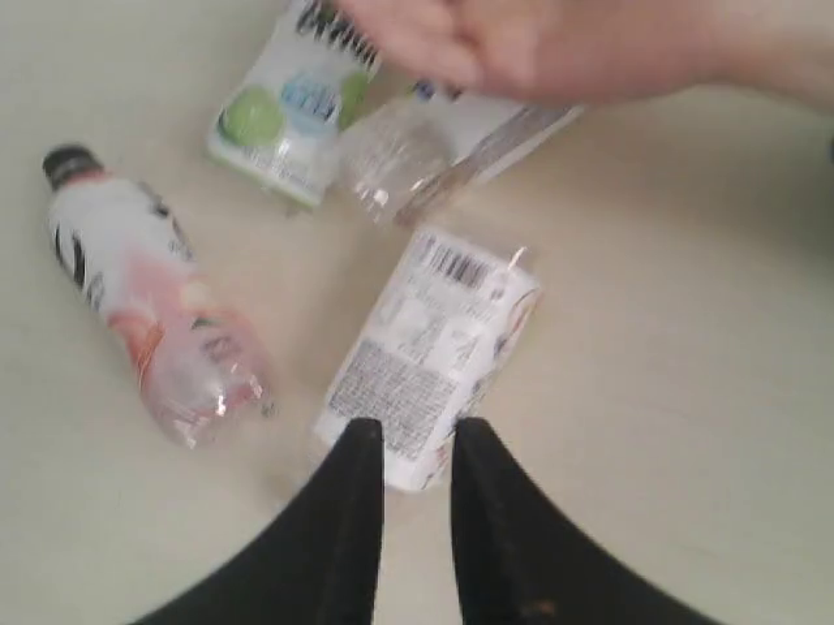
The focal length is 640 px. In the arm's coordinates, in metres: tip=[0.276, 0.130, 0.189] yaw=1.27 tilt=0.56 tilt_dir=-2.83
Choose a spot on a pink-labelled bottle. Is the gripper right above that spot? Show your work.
Pink-labelled bottle: at (120, 244)
Going straight down, the gripper lands at: (552, 393)
Error right in the image ≈ -0.223 m
Error up in the image ≈ 0.074 m
Image right, in the arm's axes = (cos(yaw), sin(yaw)) = (cos(1.27), sin(1.27)) = (0.296, 0.955)
Image up, in the arm's axes = (-sin(yaw), cos(yaw)) = (-0.955, 0.296)
Move = error right × image right + error up × image up = -0.223 × (0.296, 0.955) + 0.074 × (-0.955, 0.296) = (-0.137, -0.191) m
Goal = tip + move = (0.276, 0.130) + (-0.137, -0.191) = (0.139, -0.061) m
Length of the move = √((-0.137)² + (-0.191)²) = 0.235 m
Lined up (within 0.02 m)? 0.235 ≥ 0.02, so no
